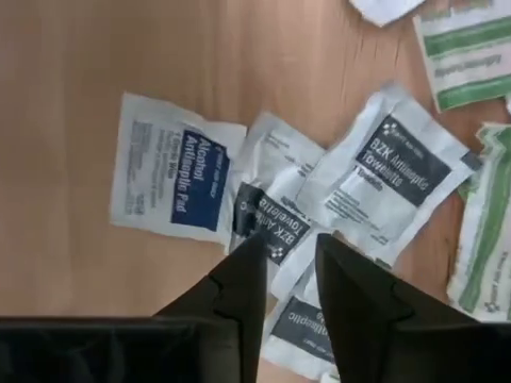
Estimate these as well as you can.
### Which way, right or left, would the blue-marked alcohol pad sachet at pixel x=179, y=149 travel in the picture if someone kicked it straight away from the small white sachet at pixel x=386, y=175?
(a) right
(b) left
(b)

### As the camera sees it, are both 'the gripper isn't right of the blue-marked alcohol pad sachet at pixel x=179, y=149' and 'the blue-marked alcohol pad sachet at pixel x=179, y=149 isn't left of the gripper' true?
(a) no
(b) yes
(a)

